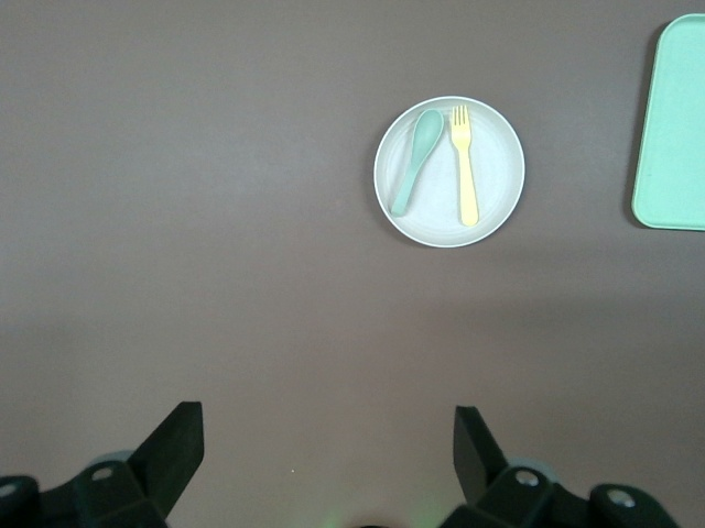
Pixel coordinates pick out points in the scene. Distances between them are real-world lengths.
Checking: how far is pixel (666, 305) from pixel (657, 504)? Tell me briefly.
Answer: Around 62.1 cm, point to point.
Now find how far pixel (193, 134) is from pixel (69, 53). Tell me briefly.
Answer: About 21.1 cm.
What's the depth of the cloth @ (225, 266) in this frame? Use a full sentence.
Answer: I'd need a view that shows the cloth, and this one doesn't.
